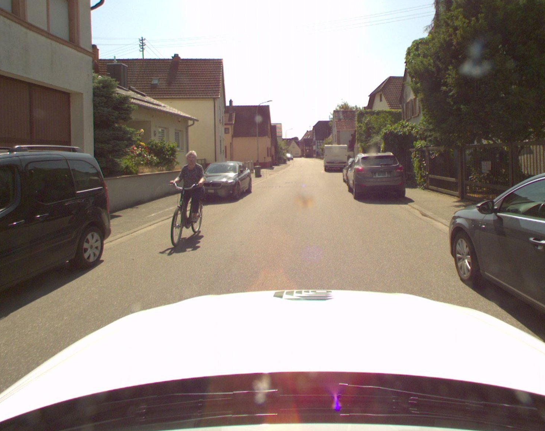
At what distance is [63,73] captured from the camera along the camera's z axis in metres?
8.99

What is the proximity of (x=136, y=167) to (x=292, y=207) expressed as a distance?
6.73 metres

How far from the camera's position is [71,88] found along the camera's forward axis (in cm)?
933

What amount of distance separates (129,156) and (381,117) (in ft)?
62.7

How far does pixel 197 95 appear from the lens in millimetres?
29178

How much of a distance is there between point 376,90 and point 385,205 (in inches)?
1196

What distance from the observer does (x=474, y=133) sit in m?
10.3

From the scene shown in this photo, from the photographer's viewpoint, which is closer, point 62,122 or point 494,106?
point 494,106

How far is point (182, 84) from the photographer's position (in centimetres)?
2994

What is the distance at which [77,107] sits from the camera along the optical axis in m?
9.85

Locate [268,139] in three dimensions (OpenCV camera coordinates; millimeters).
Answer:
(-485, -10957, 51526)

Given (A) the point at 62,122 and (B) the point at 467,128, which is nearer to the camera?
(B) the point at 467,128

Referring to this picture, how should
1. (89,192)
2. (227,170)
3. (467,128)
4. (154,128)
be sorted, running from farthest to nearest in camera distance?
(154,128) → (227,170) → (467,128) → (89,192)

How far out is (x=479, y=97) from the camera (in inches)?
337

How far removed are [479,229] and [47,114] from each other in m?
9.85

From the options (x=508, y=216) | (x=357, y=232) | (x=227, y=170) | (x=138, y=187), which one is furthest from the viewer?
(x=227, y=170)

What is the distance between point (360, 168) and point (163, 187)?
26.9 ft

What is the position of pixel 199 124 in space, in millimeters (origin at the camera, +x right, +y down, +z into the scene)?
(-6035, -7468, 29487)

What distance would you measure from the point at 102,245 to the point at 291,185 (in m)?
14.9

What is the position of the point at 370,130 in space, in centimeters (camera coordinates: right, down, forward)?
(731, -619, 2566)

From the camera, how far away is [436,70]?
1025 cm

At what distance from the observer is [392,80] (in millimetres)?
36336

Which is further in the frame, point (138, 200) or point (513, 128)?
point (138, 200)
